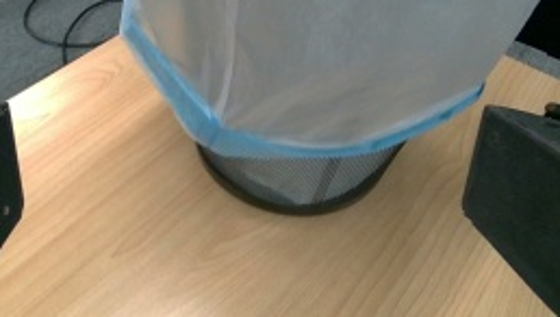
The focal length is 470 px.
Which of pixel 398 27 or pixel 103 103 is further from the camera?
pixel 103 103

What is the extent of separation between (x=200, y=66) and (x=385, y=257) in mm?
229

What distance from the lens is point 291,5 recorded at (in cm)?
20.4

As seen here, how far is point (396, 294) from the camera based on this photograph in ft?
1.269

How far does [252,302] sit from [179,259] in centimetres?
6.7

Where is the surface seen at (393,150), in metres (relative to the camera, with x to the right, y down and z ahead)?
(0.091, -0.007, 0.405)

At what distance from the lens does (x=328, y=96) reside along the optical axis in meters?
0.252

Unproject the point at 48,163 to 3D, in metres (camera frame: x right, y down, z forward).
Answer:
(-0.212, 0.006, 0.409)

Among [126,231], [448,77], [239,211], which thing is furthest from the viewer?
[239,211]

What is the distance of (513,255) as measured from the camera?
0.091m

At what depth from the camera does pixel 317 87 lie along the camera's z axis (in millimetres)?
244

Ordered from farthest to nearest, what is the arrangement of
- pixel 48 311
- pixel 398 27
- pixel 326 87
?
1. pixel 48 311
2. pixel 326 87
3. pixel 398 27

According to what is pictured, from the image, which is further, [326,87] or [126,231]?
[126,231]

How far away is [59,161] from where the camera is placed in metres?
0.412

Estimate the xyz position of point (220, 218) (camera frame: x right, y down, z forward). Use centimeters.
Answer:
(-5.2, 5.0, 40.2)

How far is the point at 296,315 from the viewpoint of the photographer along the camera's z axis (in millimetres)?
363

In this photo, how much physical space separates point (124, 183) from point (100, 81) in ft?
0.452

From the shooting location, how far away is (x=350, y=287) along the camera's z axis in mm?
384

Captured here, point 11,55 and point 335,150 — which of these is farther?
point 11,55

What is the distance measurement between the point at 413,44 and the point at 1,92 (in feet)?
4.524

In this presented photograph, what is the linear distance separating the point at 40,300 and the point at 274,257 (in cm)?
18.3

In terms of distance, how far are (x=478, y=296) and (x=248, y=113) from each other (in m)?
0.254

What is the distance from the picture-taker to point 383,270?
0.397m
